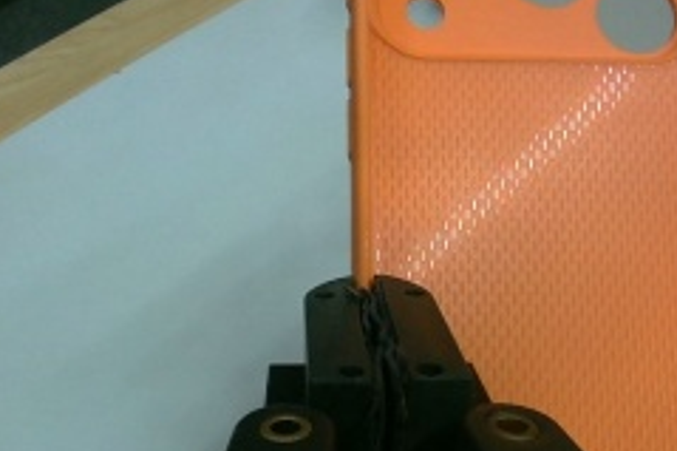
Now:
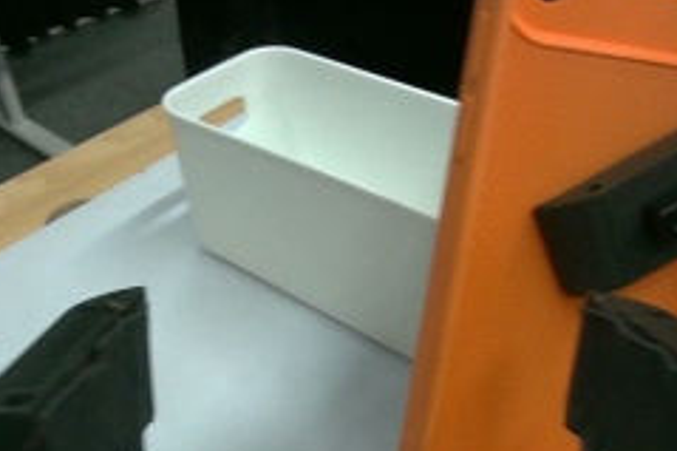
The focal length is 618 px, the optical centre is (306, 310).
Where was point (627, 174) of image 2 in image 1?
moved
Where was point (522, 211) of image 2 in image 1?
moved
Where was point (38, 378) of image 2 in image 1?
on the gripper
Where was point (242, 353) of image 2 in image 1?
hidden
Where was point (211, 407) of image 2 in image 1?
hidden
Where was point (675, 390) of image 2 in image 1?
on the gripper
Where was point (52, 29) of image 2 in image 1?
out of view
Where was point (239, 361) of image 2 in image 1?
hidden
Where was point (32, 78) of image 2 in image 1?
out of view
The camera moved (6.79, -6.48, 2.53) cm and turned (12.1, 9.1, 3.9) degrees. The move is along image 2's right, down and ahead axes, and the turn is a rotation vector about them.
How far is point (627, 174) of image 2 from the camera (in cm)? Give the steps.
In image 1: it moved, so can't triangulate
Depth by eye ≈ 12.1 cm
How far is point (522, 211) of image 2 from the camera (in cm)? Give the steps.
In image 1: it moved, so can't triangulate
Depth by eye ≈ 12.5 cm
